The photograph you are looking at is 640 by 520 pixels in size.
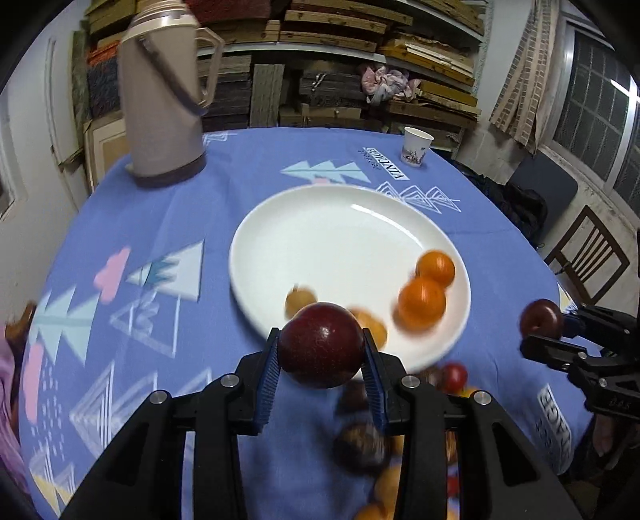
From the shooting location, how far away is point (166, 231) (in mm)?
285

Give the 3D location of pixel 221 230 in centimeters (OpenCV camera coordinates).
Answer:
(-13.0, -5.5, 29.7)

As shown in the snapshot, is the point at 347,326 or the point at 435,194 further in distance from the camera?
the point at 435,194

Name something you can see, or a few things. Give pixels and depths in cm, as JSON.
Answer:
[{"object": "round dark-red plum", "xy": [321, 345], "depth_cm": 9.3}, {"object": "blue patterned tablecloth", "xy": [248, 176], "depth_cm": 39.6}]

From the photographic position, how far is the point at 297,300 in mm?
200

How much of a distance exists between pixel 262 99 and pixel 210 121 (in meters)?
0.312

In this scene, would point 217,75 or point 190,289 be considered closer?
point 190,289

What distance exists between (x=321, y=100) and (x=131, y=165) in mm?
1110

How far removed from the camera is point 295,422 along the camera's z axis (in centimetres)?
16.4

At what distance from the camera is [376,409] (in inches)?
2.98

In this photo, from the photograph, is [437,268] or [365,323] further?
[437,268]

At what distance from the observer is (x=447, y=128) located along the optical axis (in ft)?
4.279

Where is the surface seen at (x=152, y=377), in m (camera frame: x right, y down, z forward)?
(-0.149, 0.092, 0.165)

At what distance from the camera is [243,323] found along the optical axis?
8.53 inches

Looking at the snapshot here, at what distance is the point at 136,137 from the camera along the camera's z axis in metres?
0.284

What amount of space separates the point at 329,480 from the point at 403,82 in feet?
5.357

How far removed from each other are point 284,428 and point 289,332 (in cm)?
11.3

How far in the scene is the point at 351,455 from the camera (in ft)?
0.441
